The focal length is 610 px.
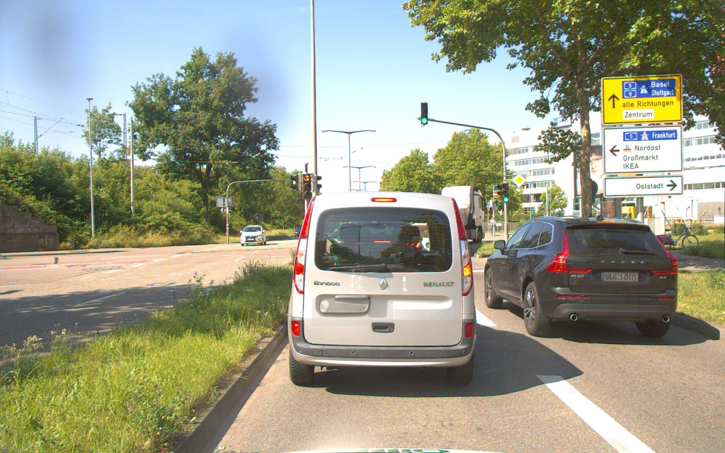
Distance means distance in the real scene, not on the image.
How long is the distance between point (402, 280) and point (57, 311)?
9427 millimetres

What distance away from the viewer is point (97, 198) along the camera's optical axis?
45915 mm

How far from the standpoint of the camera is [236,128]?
7611 centimetres

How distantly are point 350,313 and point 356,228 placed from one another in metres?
1.99

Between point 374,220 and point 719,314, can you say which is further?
point 719,314

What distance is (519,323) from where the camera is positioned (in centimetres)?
963

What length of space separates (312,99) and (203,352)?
62.4 ft

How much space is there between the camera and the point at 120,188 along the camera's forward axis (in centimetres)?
5897

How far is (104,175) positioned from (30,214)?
47.9 feet

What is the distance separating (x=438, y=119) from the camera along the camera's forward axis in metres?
24.4

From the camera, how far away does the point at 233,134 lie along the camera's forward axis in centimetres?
6897

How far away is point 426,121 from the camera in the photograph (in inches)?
937

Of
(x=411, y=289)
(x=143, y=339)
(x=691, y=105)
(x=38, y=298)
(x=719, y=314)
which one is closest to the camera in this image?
(x=411, y=289)

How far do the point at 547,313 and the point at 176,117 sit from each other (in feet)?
233

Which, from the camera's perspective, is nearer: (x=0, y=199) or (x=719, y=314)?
(x=719, y=314)

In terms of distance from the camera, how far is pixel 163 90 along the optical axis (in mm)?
69311

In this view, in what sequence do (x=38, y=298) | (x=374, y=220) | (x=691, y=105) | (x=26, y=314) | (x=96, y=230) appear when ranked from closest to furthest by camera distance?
(x=374, y=220) → (x=26, y=314) → (x=38, y=298) → (x=691, y=105) → (x=96, y=230)

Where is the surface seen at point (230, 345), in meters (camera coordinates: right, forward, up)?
(-1.45, 6.42, -1.24)

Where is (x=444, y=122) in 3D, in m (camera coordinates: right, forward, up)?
(3.07, 24.53, 3.86)

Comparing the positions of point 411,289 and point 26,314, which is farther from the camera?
point 26,314

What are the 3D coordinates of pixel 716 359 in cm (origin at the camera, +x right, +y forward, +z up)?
(404, 708, -151)

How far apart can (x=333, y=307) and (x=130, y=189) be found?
5653 centimetres

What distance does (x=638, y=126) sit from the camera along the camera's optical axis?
15.5m
